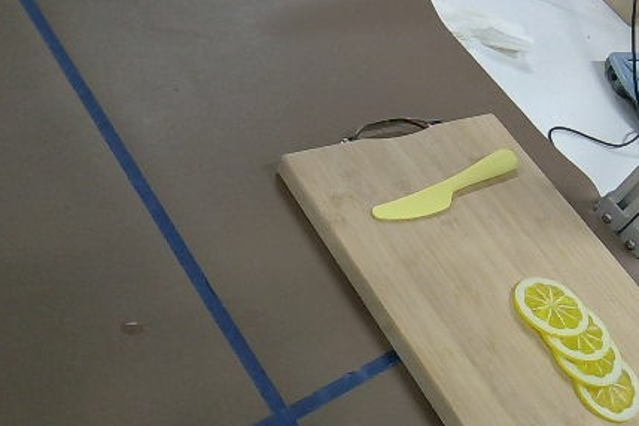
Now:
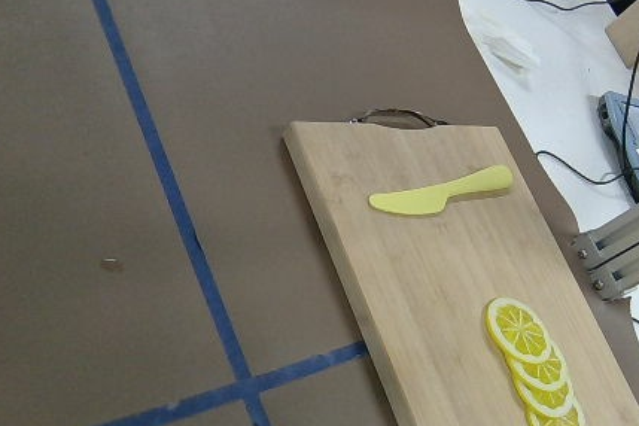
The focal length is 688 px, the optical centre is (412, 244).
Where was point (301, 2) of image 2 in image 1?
[274, 41]
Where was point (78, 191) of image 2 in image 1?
[88, 266]
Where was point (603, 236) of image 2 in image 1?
[624, 194]
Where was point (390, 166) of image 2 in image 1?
[389, 175]
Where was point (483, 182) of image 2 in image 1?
[487, 170]
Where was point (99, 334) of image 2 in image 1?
[130, 395]
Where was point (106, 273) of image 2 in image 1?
[128, 336]
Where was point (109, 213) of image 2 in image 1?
[121, 280]
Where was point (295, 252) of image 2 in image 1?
[309, 278]
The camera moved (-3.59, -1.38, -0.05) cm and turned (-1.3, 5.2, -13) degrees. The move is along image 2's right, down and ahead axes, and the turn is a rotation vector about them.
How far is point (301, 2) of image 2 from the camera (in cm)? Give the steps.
In image 1: (274, 41)
Lens distortion: small
Without the rotation = (274, 41) rotated by (1.3, -5.2, 13) degrees = (260, -14)
Disparity in x = 260 - 301 = -41 px
Pixels from centre = 260 - 412 = -152 px
Depth = (focal length · move right - pixels from centre · move ahead) / disparity = (688 · (-3.59) - (-152) · (-0.05)) / (-41) = (-2469.92 - 7.6) / (-41) = -2477.52 / (-41) = 60.4 cm
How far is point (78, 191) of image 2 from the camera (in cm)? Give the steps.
In image 1: (88, 266)
Lens distortion: small
Without the rotation = (88, 266) rotated by (1.3, -5.2, 13) degrees = (14, 167)
Disparity in x = 14 - 78 = -64 px
Pixels from centre = 14 - 412 = -398 px
Depth = (focal length · move right - pixels from centre · move ahead) / disparity = (688 · (-3.59) - (-398) · (-0.05)) / (-64) = (-2469.92 - 19.9) / (-64) = -2489.82 / (-64) = 38.9 cm
